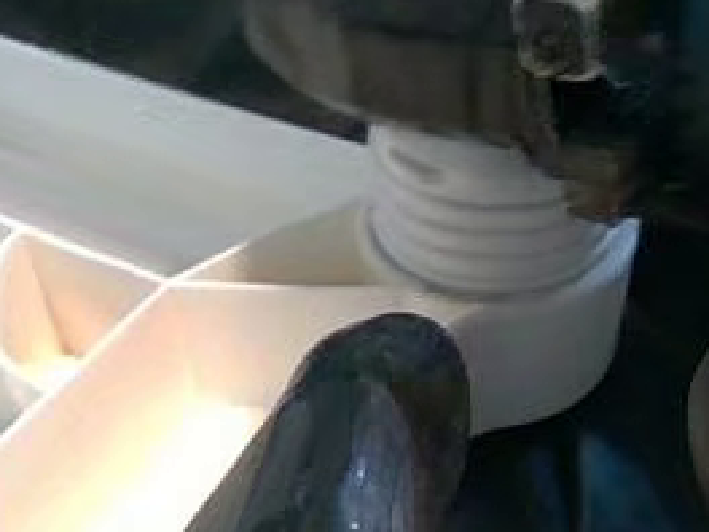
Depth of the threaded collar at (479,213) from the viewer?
Around 6.8 inches.
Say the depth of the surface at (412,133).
Around 6.4 inches.
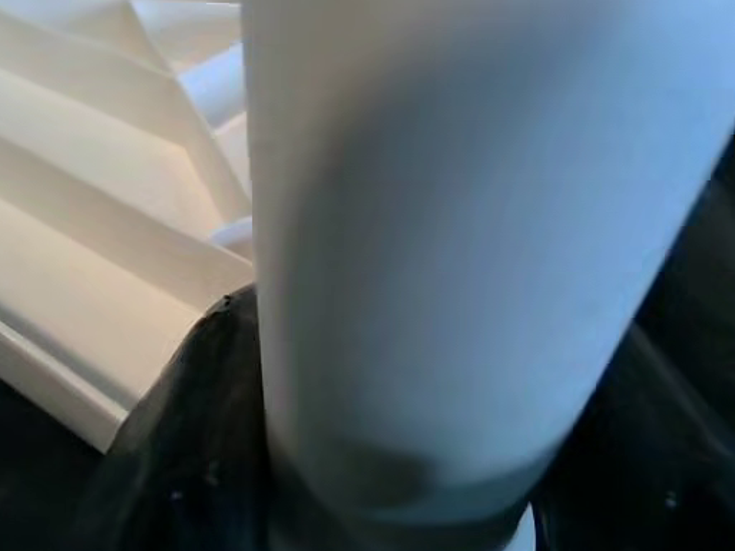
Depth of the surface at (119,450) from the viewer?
Around 2.4 inches.
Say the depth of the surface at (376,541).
Around 2.5 inches.
